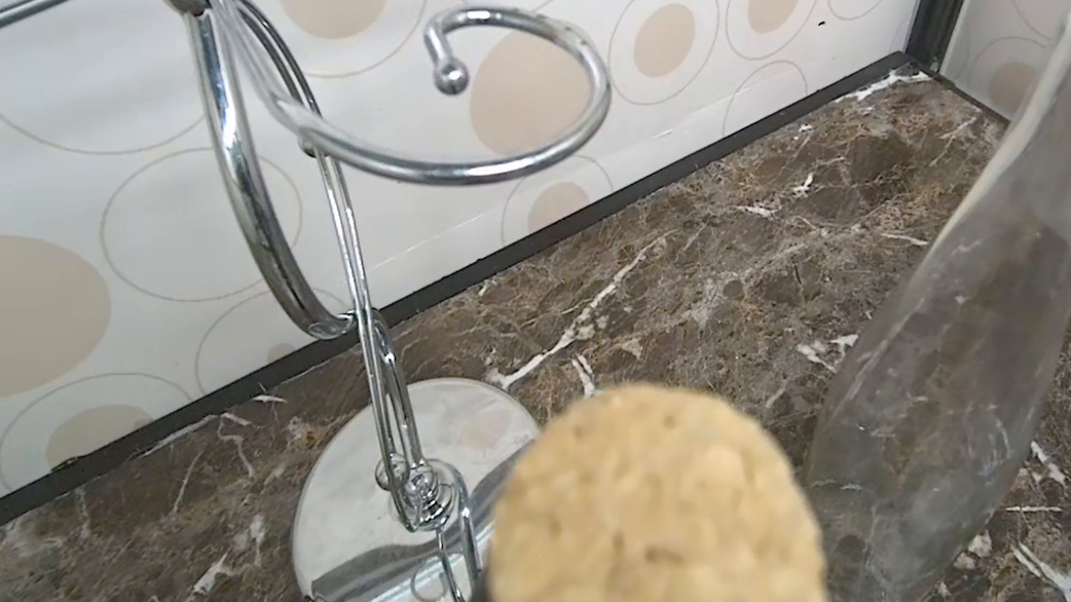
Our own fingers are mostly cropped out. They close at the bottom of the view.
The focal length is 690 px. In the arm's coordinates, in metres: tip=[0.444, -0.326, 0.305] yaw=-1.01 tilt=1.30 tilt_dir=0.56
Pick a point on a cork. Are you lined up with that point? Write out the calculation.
Cork: pixel (658, 550)
Going straight down, the gripper lands at: (629, 592)
Gap right in the image ≈ 0.003 m
Gap up in the image ≈ -0.012 m (measured in the arm's xy plane; from this camera angle, the point appears above the landing spot)
Image right, in the arm's axes = (cos(yaw), sin(yaw)) = (cos(-1.01), sin(-1.01)) = (0.532, -0.847)
Image up, in the arm's axes = (-sin(yaw), cos(yaw)) = (0.847, 0.532)
Move = gap right * image right + gap up * image up = 0.003 * (0.532, -0.847) + (-0.012) * (0.847, 0.532) = (-0.009, -0.009) m
Target = tip + move = (0.444, -0.326) + (-0.009, -0.009) = (0.435, -0.335) m
Length of the move = sqrt((-0.009)^2 + (-0.009)^2) = 0.013 m
Lined up (within 0.02 m)? 0.013 < 0.02, so yes
